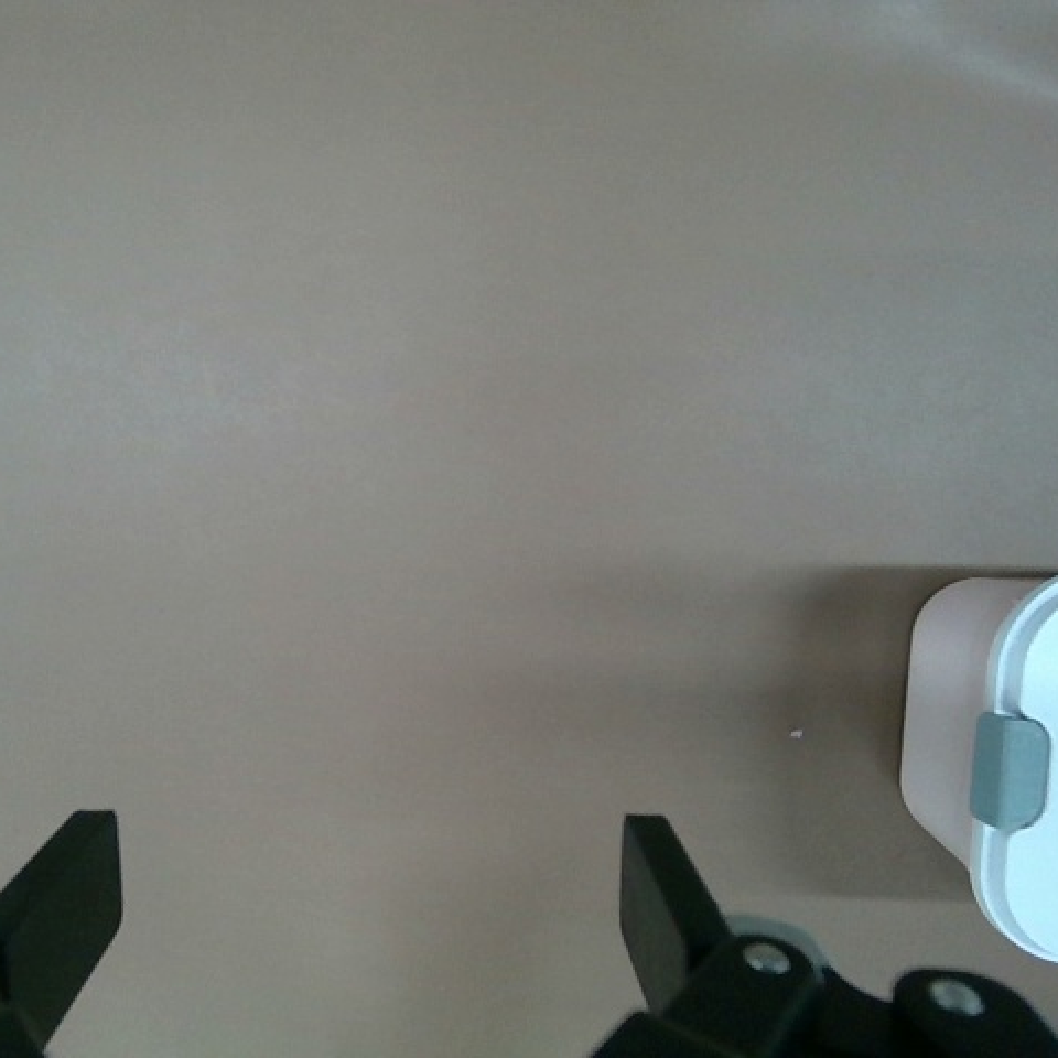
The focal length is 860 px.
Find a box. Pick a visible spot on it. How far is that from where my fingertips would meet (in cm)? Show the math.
Where the fingertips would meet: pixel (369, 861), depth ≈ 16.4 cm
Box: pixel (1034, 752), depth ≈ 48.1 cm
Forward = object depth - fingertip depth = 48.1 - 16.4 = 31.7 cm
Right of the fingertips ≈ 35.8 cm
Down from the fingertips ≈ 6.0 cm
Total distance = √(forward² + right² + down²) = √(31.7² + 35.8² + 6.0²) = 48.2 cm
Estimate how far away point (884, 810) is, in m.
0.642
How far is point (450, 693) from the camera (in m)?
0.639
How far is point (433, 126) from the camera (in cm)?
60.7
